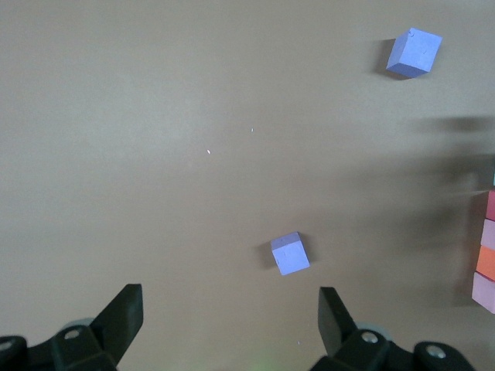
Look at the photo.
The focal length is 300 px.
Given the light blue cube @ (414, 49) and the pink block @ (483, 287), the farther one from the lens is the pink block.
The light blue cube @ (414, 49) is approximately 0.075 m in width.
